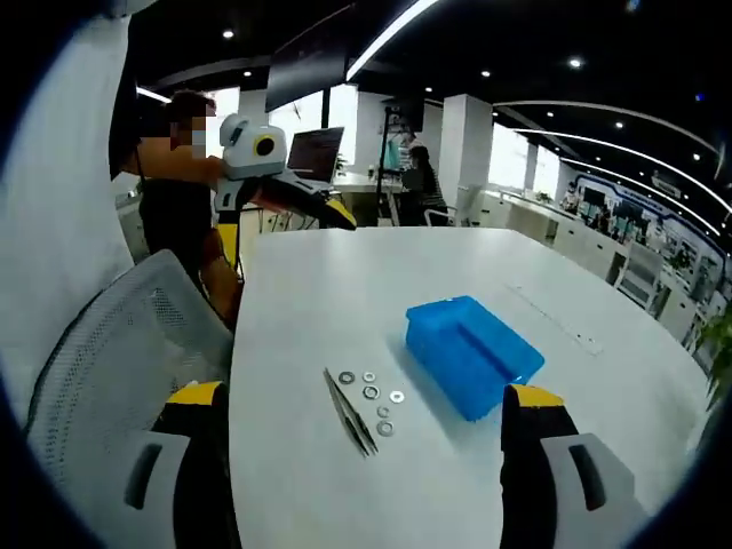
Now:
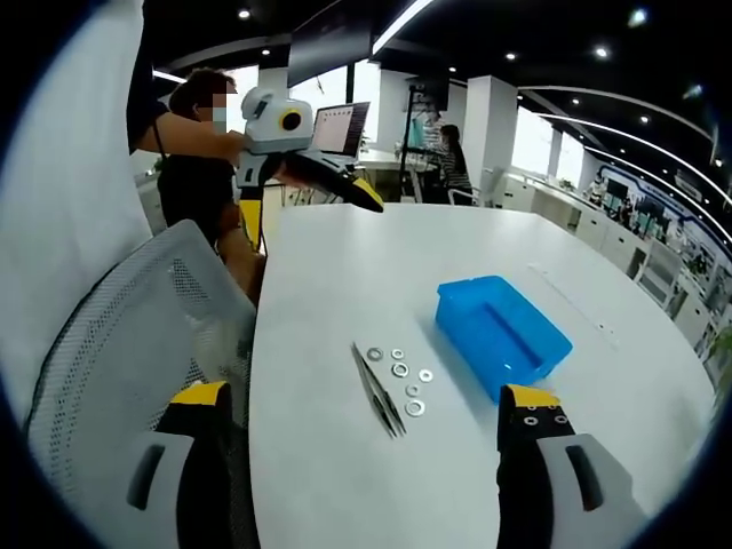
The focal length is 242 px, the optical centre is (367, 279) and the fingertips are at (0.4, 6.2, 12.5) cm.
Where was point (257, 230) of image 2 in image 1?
[235, 255]
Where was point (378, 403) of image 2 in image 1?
[350, 424]
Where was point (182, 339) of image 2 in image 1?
[163, 363]
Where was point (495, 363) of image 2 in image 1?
[466, 380]
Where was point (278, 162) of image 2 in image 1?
[255, 187]
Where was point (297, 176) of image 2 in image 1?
[274, 200]
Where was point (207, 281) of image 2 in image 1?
[187, 309]
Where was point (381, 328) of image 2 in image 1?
[353, 352]
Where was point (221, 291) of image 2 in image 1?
[199, 318]
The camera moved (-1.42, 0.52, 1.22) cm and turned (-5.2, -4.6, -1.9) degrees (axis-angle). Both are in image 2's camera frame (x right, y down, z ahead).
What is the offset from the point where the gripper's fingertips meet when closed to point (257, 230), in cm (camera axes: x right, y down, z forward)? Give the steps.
Same point in image 1: (235, 255)
Lens distortion: too large to triangulate
Depth by eye: about 23.3 cm
Right of the camera: about -11.5 cm
Down from the camera: about -5.2 cm
From the fingertips = (right, down, depth) - fingertips = (-11.5, -5.2, 23.3) - (0.4, 6.2, 12.5) = (-11.9, -11.4, 10.8) cm
Would closing now pinch that exact spot? no
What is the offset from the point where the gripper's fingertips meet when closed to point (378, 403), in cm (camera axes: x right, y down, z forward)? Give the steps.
Same point in image 1: (350, 424)
Lens distortion: too large to triangulate
Depth by eye: about 21.4 cm
Right of the camera: about 1.1 cm
Down from the camera: about 12.1 cm
From the fingertips = (right, down, depth) - fingertips = (1.1, 12.1, 21.4) - (0.4, 6.2, 12.5) = (0.7, 5.9, 8.9) cm
Would closing now pinch that exact spot? no
